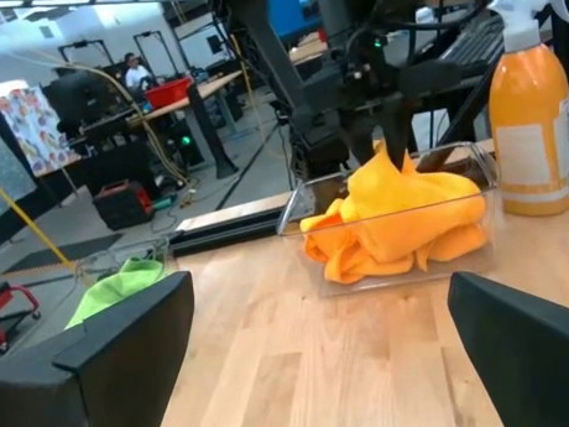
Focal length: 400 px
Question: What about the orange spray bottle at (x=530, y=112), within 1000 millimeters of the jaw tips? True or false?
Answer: True.

